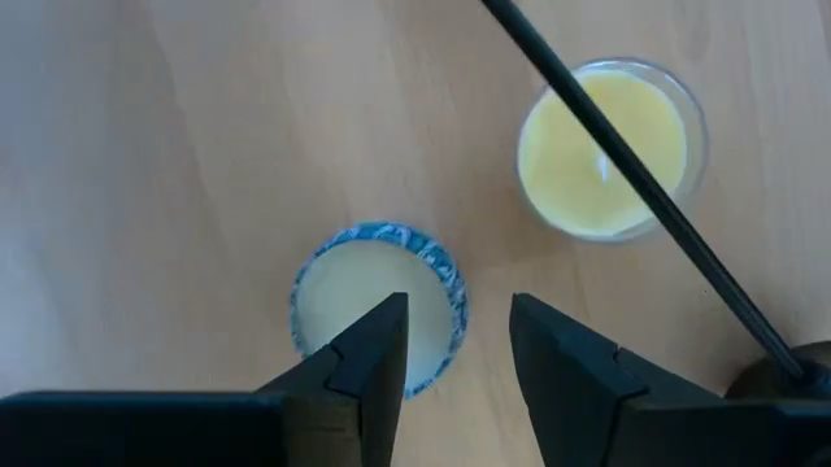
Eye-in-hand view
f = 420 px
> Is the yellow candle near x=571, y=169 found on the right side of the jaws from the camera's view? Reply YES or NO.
YES
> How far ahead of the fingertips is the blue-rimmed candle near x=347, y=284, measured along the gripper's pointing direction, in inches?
1.2 inches
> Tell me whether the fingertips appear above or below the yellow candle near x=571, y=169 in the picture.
below
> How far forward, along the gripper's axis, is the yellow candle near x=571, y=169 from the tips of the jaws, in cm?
2.1 centimetres
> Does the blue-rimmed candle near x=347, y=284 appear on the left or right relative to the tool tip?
left
